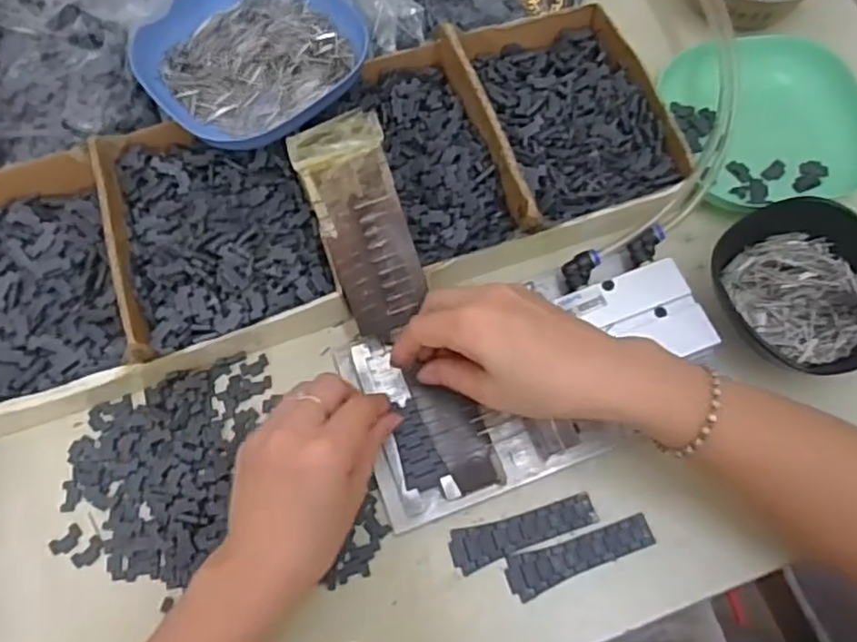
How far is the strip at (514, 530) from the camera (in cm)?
40.0
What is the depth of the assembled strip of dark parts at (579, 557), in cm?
39.0
